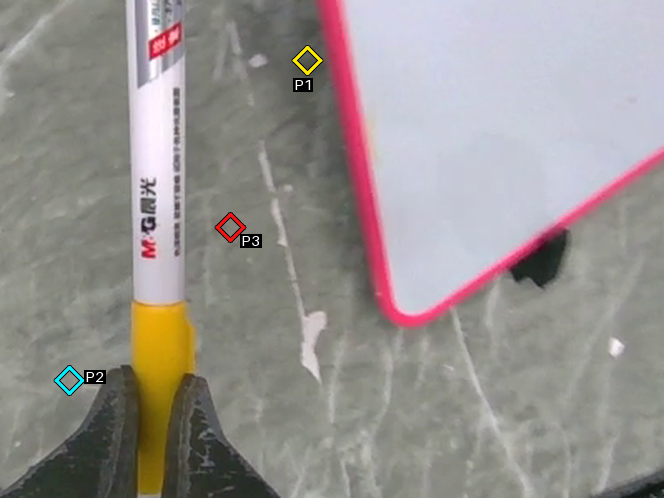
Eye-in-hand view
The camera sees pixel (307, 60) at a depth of 35.3 cm.
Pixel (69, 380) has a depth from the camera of 29.0 cm.
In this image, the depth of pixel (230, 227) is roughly 32.9 cm.
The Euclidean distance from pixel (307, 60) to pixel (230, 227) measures 8.9 cm.
